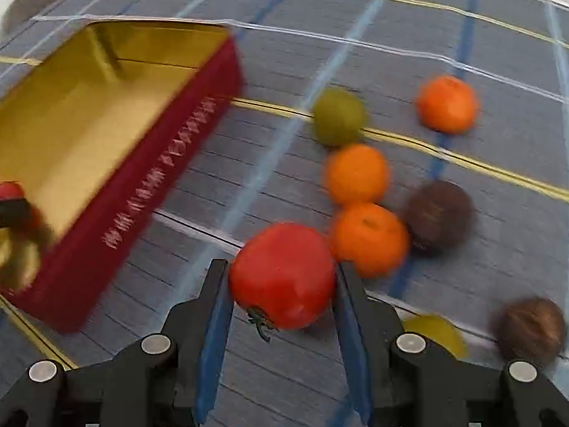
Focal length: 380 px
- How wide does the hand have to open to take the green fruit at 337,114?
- roughly 3.3 cm
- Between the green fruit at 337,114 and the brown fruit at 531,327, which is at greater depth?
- the green fruit
